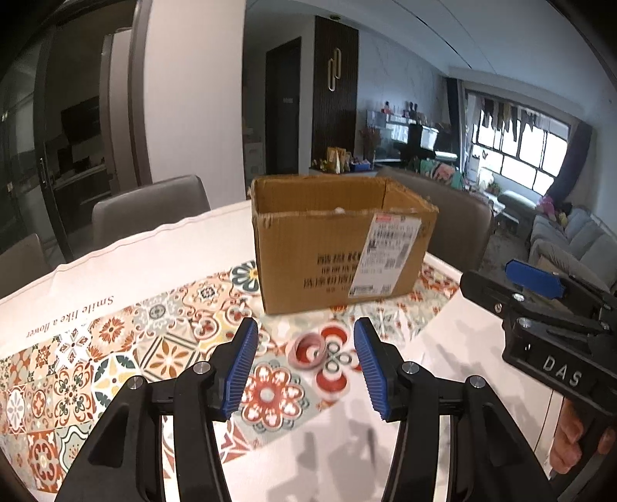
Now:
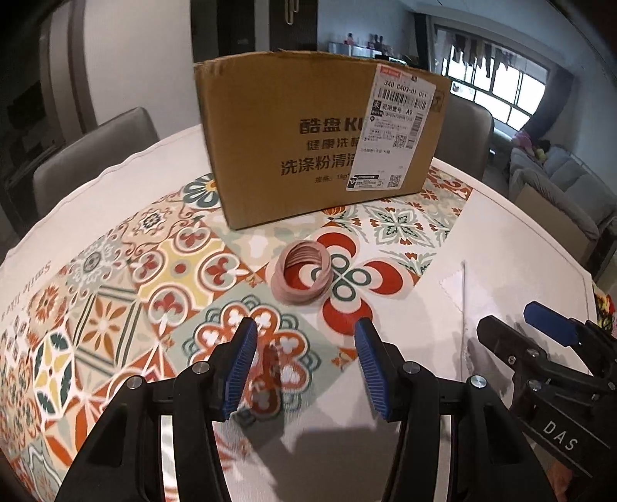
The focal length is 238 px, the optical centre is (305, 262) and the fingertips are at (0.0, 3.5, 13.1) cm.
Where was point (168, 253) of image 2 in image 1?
[221, 322]
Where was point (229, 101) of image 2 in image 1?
[274, 244]
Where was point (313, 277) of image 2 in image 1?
[315, 355]
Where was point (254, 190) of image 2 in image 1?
[285, 294]
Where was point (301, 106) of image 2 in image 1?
[319, 248]
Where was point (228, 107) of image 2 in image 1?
[273, 248]
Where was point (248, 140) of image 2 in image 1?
[284, 267]
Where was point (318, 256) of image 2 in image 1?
[319, 343]
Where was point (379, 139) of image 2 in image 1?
[373, 264]
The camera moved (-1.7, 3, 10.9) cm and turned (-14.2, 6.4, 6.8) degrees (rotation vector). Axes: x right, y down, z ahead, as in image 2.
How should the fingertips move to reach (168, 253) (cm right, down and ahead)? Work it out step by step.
Same point in image 1: (221, 322)
Lens distortion: too large to triangulate
Estimated depth ≈ 19.2 cm
Right of the camera ≈ -12.6 cm
Down from the camera ≈ -0.8 cm
From the fingertips = (right, down, depth) − fingertips = (-12.6, -0.8, 19.2) − (0.0, 3.5, 13.1) = (-12.6, -4.3, 6.1) cm
Would closing now pinch that exact spot? no
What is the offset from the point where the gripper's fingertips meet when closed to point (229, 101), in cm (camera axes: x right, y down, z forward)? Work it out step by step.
Same point in image 1: (274, 244)
Lens distortion: too large to triangulate
Estimated depth ≈ 12.1 cm
Right of the camera ≈ -4.9 cm
Down from the camera ≈ -10.3 cm
From the fingertips = (right, down, depth) − fingertips = (-4.9, -10.3, 12.1) − (0.0, 3.5, 13.1) = (-4.9, -13.8, -1.0) cm
Would closing now pinch that exact spot? no
